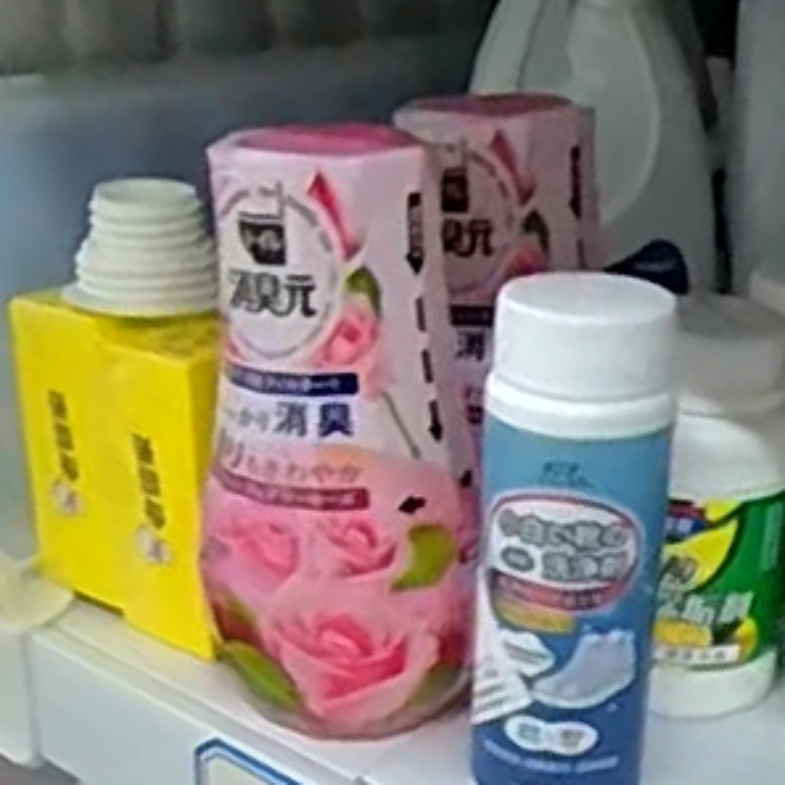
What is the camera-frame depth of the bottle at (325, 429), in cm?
43.3
